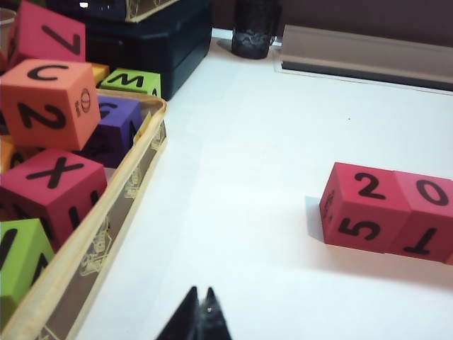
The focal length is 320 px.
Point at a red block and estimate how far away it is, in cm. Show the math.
Pixel: (425, 237)
Opposite edges: (419, 257), (426, 175)
Apparent size = √((426 − 419)² + (257 − 175)²) = 82 px
True size ≈ 6.9 cm
Distance from the camera = focal length × true size / apparent size = 320 × 6.9 / 82 = 26.9 cm
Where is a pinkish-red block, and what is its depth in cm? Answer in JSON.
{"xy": [364, 207], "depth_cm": 24.2}
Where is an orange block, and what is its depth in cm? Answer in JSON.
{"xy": [47, 95], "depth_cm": 22.1}
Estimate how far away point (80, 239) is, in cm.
18.9
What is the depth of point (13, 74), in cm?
22.8
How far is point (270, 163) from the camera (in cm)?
35.5
